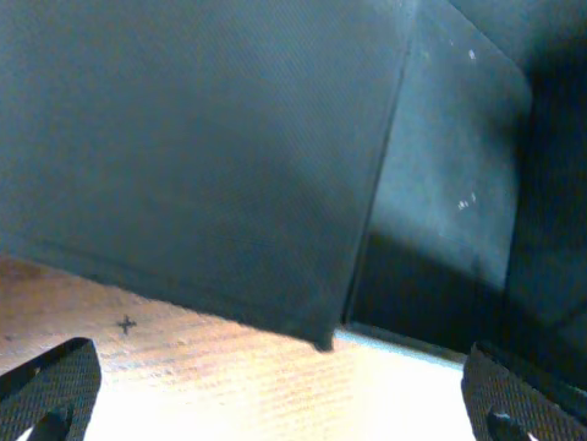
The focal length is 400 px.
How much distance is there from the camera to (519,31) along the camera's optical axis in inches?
9.34

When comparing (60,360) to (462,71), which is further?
(462,71)

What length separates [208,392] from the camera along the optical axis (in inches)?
5.74

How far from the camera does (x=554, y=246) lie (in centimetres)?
22.8

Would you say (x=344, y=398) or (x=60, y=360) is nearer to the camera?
(x=60, y=360)

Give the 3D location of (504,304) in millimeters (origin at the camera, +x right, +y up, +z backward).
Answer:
(126, -50, -242)

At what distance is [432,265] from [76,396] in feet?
0.575

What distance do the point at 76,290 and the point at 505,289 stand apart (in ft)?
0.761

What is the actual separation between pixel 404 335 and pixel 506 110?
0.526ft

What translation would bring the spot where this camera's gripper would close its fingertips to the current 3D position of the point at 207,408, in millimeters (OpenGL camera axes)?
(-27, -36, -50)

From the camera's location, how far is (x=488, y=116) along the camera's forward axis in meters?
0.245

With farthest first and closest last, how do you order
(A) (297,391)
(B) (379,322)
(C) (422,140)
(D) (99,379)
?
1. (C) (422,140)
2. (B) (379,322)
3. (A) (297,391)
4. (D) (99,379)

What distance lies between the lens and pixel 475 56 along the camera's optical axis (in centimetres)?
24.1

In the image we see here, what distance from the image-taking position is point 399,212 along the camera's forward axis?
0.201m

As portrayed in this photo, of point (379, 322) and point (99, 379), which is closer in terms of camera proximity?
point (99, 379)

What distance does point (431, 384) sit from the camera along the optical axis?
8.24 inches

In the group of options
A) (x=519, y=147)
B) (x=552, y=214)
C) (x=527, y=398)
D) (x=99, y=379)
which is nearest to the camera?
(x=527, y=398)

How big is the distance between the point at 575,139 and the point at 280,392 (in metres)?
0.219

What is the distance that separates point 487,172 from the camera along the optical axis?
242 millimetres

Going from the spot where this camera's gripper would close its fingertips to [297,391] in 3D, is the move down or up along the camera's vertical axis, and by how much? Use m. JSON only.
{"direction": "down", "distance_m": 0.038}

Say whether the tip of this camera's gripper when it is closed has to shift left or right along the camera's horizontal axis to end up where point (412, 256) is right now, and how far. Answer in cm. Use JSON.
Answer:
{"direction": "right", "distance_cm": 6.5}

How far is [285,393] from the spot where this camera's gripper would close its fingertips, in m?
0.078

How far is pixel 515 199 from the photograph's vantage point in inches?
10.07

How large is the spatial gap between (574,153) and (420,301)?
0.425 feet

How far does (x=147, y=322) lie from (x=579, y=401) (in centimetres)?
12.0

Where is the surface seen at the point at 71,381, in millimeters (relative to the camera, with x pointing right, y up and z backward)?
(-50, -36, -86)

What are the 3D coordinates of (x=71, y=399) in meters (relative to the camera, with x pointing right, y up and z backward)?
(-0.050, -0.040, -0.086)
